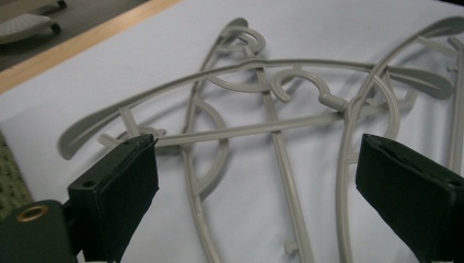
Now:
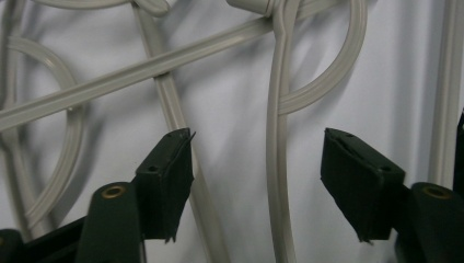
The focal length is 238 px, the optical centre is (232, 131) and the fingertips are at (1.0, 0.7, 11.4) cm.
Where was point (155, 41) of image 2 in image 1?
[273, 114]
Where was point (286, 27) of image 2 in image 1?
[352, 118]
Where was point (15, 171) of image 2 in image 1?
[189, 166]
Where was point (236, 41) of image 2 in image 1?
[319, 122]
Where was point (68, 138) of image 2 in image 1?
[219, 155]
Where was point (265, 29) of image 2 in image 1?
[337, 118]
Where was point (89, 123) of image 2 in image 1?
[226, 150]
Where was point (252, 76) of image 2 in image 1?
[325, 143]
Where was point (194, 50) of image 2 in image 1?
[295, 123]
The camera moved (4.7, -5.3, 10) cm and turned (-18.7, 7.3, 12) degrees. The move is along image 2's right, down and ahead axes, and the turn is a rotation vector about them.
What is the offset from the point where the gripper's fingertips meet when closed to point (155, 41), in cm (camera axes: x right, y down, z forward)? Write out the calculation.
In image 1: (273, 114)
Lens distortion: small
With the camera's turn undone = (273, 114) rotated by (18.7, -7.3, -12) degrees = (231, 26)
Shift in x = 231 - 155 = 76 px
Pixels from centre = 231 - 232 = -1 px
Depth = (focal length * move right - pixels from centre * move ahead) / shift = (238 * 4.7 - (-1) * 10) / 76 = (1118.6 - (-10)) / 76 = 1128.6 / 76 = 14.8 cm
Right of the camera = (x - centre x) * depth / focal length = (155 - 232) * 14.8 / 238 = -4.8 cm
Down from the camera = (y - centre y) * depth / focal length = (41 - 131) * 14.8 / 238 = -5.6 cm
From the fingertips = (right, down, depth) - fingertips = (-4.8, -5.6, 14.8) - (1.0, 0.7, 11.4) = (-5.8, -6.3, 3.4) cm
Is that point where the fingertips would close? no
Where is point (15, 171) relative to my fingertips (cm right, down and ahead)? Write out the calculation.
In image 1: (189, 166)
Lens distortion: small
With the camera's turn undone = (189, 166) rotated by (18.7, -7.3, -12) degrees = (157, 100)
Shift in x = 157 - 15 = 142 px
Pixels from centre = 157 - 232 = -75 px
Depth = (focal length * move right - pixels from centre * move ahead) / shift = (238 * 4.7 - (-75) * 10) / 142 = (1118.6 - (-750)) / 142 = 1868.6 / 142 = 13.2 cm
Right of the camera = (x - centre x) * depth / focal length = (15 - 232) * 13.2 / 238 = -12.0 cm
Down from the camera = (y - centre y) * depth / focal length = (171 - 131) * 13.2 / 238 = 2.2 cm
From the fingertips = (right, down, depth) - fingertips = (-12.0, 2.2, 13.2) - (1.0, 0.7, 11.4) = (-13.0, 1.5, 1.8) cm
Is that point where the fingertips would close? no
